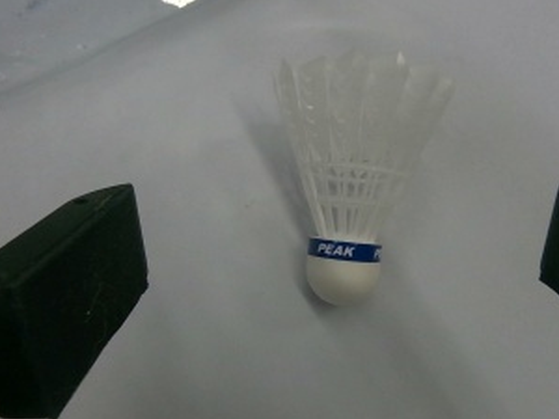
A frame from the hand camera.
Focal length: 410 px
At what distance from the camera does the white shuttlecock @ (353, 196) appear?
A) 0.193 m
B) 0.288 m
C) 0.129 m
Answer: C
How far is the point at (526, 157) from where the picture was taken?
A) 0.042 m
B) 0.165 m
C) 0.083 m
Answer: B
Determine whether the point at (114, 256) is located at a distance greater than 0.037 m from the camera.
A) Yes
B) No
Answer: A
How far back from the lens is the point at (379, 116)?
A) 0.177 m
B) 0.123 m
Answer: B
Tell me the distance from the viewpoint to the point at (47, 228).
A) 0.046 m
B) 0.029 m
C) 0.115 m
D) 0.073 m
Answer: D
